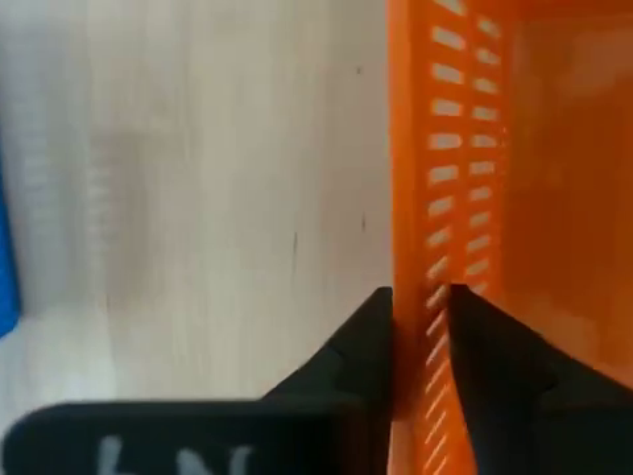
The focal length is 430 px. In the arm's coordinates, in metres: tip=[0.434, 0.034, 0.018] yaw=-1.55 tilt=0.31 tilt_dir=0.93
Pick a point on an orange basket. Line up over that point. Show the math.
Orange basket: at (594, 198)
Going straight down, the gripper lands at: (423, 311)
Error right in the picture: about 0.044 m
Error up in the picture: about 0.028 m
Picture right, in the arm's axes = (cos(yaw), sin(yaw)) = (cos(-1.55), sin(-1.55)) = (0.021, -1.000)
Picture up, in the arm's axes = (-sin(yaw), cos(yaw)) = (1.000, 0.021)
Move = error right * picture right + error up * picture up = 0.044 * (0.021, -1.000) + 0.028 * (1.000, 0.021) = (0.029, -0.043) m
New position = tip + move = (0.434, 0.034) + (0.029, -0.043) = (0.463, -0.009) m
Distance to move = sqrt(0.029^2 + (-0.043)^2) = 0.052 m
Lined up before the move (within 0.02 m)? 0.052 >= 0.02, so no
